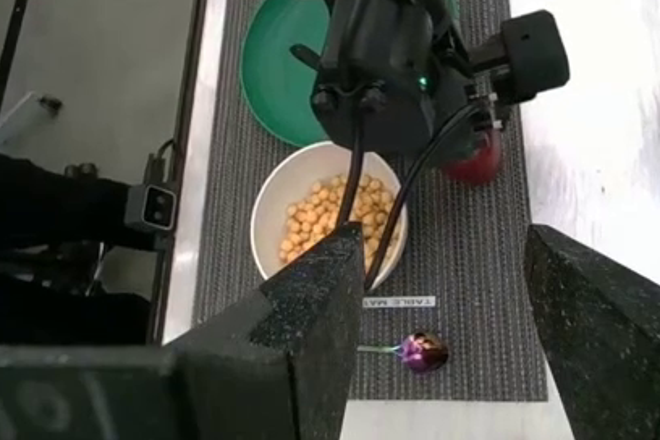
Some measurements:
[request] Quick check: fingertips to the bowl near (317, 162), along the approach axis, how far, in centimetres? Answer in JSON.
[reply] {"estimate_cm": 39.5}
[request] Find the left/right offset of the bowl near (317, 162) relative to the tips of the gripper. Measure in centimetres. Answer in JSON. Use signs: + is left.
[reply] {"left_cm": 9.3}
